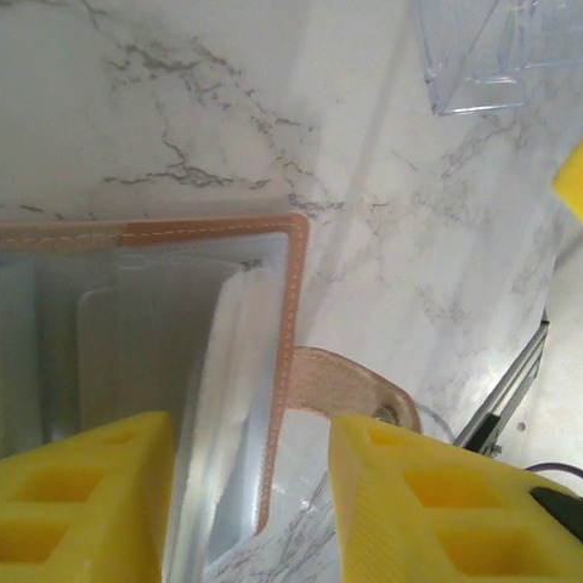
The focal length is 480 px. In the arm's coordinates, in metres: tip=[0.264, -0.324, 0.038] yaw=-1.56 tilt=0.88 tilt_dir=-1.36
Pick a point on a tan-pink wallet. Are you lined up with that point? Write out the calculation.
Tan-pink wallet: pixel (279, 316)
Spot straight below the gripper: (179, 397)
Gap right in the picture: about 0.040 m
Gap up in the picture: about 0.007 m
Picture right, in the arm's axes = (cos(yaw), sin(yaw)) = (cos(-1.56), sin(-1.56)) = (0.011, -1.000)
Picture up, in the arm's axes = (-sin(yaw), cos(yaw)) = (1.000, 0.011)
Move = gap right * picture right + gap up * picture up = 0.040 * (0.011, -1.000) + 0.007 * (1.000, 0.011) = (0.007, -0.040) m
New position = tip + move = (0.264, -0.324) + (0.007, -0.040) = (0.271, -0.364) m
Length of the move = sqrt(0.007^2 + (-0.040)^2) = 0.041 m
Lined up (within 0.02 m)? 0.041 >= 0.02, so no
